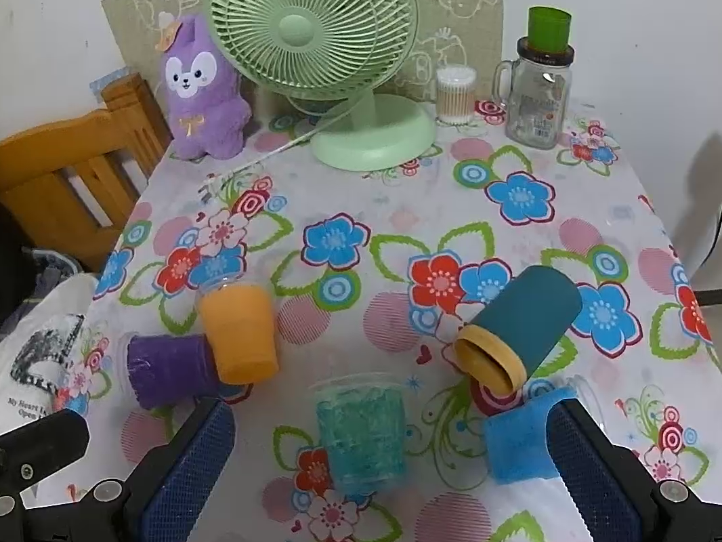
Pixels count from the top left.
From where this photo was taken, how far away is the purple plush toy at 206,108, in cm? about 50.6 centimetres
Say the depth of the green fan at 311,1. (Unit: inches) about 11.7 inches
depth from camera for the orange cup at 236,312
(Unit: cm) about 33.6 centimetres
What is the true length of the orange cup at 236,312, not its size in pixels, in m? about 0.089 metres
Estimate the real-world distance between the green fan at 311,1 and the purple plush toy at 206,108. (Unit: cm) about 28.1 centimetres
